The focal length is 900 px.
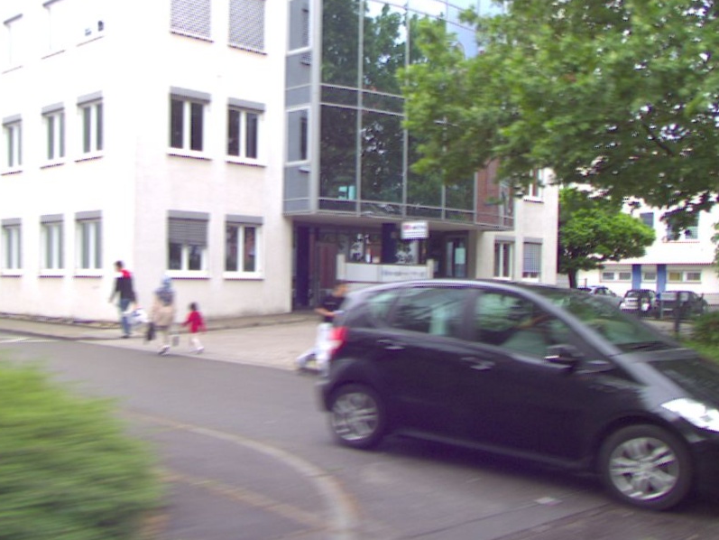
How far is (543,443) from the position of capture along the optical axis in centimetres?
727

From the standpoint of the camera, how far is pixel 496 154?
22.0 m

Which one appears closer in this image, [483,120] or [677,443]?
[677,443]

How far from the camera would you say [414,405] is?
310 inches

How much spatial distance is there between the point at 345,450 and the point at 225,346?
11213 millimetres

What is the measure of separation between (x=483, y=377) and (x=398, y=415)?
89 cm

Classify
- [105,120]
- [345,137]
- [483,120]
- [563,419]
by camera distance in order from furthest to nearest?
[345,137], [105,120], [483,120], [563,419]

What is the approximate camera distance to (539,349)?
830cm

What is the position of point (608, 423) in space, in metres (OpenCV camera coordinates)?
(1.82, 1.11, 7.00)

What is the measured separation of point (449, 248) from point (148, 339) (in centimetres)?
2024

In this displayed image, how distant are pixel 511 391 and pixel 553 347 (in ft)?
1.72

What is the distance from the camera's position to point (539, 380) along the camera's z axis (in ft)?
23.6

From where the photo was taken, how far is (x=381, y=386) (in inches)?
320

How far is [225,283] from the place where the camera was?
2579 cm

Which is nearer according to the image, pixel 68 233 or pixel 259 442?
pixel 259 442

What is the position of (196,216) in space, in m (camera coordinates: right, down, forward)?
(-4.63, -1.47, 24.95)

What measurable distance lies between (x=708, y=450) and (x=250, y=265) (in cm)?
2278

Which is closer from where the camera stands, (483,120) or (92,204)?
(483,120)

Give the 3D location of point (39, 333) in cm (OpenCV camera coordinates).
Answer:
(-813, 154, 2182)

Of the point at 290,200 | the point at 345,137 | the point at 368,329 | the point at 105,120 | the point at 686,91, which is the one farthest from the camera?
the point at 345,137

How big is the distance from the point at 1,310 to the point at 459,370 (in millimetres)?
24244

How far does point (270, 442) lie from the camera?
8188 millimetres

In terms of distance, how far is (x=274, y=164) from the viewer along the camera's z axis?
27.2m
